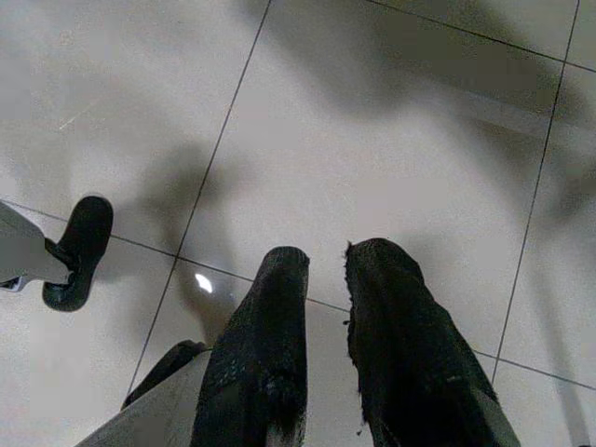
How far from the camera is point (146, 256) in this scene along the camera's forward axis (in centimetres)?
63.2

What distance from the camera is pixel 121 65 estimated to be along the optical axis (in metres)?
0.67

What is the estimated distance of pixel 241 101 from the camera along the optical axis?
666 mm

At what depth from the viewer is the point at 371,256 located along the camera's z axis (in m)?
0.09

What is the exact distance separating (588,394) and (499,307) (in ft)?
0.65

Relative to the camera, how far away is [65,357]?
2.013 ft

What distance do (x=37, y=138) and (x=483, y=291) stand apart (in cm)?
81.2

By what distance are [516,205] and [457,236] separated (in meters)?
0.13

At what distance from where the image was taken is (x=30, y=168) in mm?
633

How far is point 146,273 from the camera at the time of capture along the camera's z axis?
629 millimetres

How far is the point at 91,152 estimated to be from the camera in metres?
0.65

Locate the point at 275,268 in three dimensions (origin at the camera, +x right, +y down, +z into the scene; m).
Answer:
(-0.005, 0.011, 0.086)

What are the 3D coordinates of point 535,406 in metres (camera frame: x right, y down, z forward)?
(0.401, 0.313, 0.624)

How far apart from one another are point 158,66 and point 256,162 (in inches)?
9.83

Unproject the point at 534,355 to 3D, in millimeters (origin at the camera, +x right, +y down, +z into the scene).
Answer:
(405, 232, 634)

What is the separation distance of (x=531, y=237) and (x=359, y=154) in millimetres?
340

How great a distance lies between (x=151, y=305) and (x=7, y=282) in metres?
0.22

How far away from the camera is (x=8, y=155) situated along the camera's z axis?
0.64m
